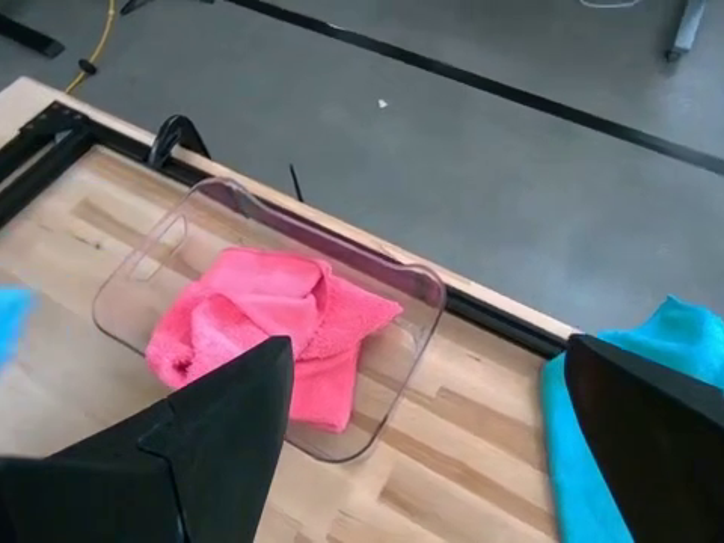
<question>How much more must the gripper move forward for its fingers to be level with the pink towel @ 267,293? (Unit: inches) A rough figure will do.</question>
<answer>12</answer>
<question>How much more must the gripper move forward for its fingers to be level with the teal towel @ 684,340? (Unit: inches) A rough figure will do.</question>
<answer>11</answer>
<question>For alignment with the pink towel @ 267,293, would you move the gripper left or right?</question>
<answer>left</answer>
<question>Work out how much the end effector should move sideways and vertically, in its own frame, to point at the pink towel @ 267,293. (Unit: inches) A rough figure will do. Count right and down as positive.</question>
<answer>[-5, 5]</answer>
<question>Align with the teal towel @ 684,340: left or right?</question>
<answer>right</answer>
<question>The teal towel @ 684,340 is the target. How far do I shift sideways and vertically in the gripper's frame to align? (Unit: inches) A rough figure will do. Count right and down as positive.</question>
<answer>[10, 6]</answer>
